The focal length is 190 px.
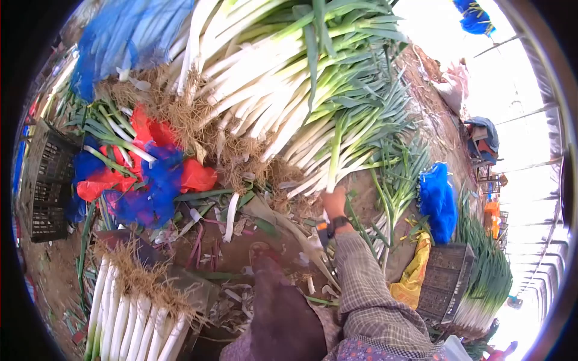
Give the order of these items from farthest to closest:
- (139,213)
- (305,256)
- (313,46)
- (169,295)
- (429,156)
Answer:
(429,156) > (305,256) > (139,213) > (313,46) > (169,295)

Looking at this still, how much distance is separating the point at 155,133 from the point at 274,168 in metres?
0.435

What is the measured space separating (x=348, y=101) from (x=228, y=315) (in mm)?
980

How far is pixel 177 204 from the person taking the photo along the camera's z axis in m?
0.552

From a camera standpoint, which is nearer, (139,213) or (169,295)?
(169,295)

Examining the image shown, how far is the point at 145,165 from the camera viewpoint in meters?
0.453

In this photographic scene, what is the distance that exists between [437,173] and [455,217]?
1.934 ft

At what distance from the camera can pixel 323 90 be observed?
1.755 feet

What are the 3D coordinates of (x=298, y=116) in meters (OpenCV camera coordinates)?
(0.017, -0.234, 0.550)

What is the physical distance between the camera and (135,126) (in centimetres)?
44.3

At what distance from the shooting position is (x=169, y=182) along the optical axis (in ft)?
1.498

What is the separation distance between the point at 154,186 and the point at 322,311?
56.2 centimetres

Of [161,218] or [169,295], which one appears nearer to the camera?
[169,295]

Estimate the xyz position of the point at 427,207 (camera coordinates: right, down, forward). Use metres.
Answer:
(0.751, 0.092, 0.836)

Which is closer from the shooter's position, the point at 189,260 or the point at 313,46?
the point at 313,46

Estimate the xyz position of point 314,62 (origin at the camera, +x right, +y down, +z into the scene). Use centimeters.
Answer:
(4.9, -30.4, 36.0)

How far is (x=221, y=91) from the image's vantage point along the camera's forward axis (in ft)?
1.065

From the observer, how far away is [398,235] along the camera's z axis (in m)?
0.823

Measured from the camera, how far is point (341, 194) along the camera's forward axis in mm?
555

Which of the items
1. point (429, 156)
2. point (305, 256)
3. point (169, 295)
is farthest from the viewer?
point (429, 156)

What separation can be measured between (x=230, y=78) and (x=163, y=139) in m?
0.329

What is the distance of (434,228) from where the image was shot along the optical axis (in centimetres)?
84.8

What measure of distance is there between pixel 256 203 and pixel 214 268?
0.925 ft
